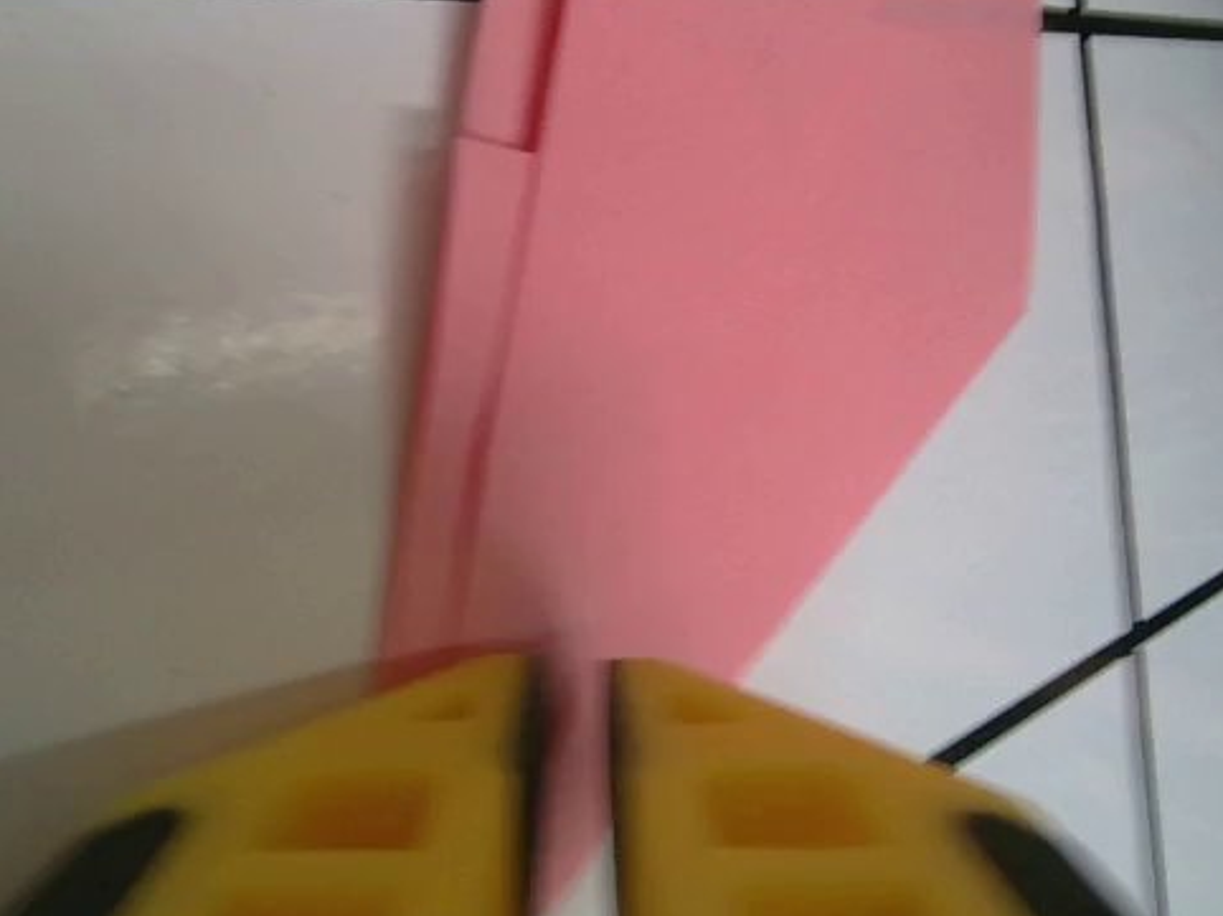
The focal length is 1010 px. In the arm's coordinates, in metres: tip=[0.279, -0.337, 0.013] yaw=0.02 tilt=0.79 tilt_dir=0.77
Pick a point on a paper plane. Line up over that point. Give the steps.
Paper plane: at (765, 232)
Going straight down, the gripper lands at: (543, 692)
Error right in the picture: about 0.030 m
Error up in the picture: about 0.047 m
Picture right, in the arm's axes = (cos(yaw), sin(yaw)) = (cos(0.02), sin(0.02)) = (1.000, 0.020)
Picture up, in the arm's axes = (-sin(yaw), cos(yaw)) = (-0.020, 1.000)
Move = error right * picture right + error up * picture up = 0.030 * (1.000, 0.020) + 0.047 * (-0.020, 1.000) = (0.029, 0.048) m
New position = tip + move = (0.279, -0.337) + (0.029, 0.048) = (0.308, -0.289) m
Length of the move = sqrt(0.029^2 + 0.048^2) = 0.056 m
Already lined up (within 0.02 m)? 0.056 >= 0.02, so no
